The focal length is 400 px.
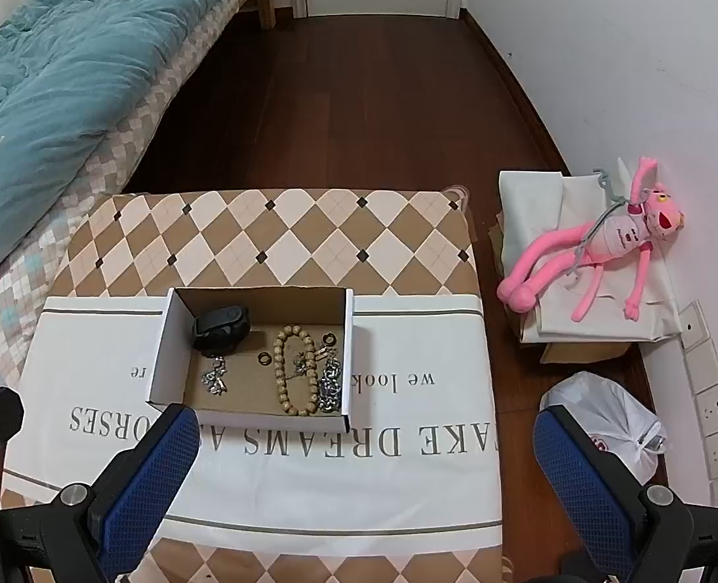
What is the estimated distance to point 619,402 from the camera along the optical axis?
0.65m

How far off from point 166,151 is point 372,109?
75.5cm

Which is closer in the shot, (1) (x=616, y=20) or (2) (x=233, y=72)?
(1) (x=616, y=20)

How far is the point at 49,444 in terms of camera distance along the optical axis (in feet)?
1.12

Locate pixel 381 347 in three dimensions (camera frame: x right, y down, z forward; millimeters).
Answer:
(24, 57, 413)

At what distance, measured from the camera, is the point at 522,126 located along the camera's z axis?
1.34m

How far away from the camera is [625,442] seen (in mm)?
585

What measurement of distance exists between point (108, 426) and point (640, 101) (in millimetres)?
1114

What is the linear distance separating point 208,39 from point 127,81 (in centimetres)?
50.8

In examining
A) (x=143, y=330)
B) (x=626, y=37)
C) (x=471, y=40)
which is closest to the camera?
(x=143, y=330)

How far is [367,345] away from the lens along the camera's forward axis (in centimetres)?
41.4

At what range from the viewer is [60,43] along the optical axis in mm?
733

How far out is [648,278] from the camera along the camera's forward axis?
685 millimetres

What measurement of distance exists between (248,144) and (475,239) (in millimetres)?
803

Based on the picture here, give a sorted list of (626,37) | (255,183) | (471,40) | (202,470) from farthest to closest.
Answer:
(471,40) > (255,183) > (626,37) > (202,470)

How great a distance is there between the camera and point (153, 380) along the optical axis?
32.0 cm

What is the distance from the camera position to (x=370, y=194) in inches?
20.65

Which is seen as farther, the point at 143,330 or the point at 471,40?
the point at 471,40

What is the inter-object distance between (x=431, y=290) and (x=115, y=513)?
41.0cm

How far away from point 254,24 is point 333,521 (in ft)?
7.72

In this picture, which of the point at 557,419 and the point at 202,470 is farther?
the point at 202,470

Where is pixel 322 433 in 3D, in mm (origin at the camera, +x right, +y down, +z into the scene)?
(-34, 134, 366)

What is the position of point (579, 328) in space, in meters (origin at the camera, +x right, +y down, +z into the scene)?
(0.417, 0.070, 0.681)
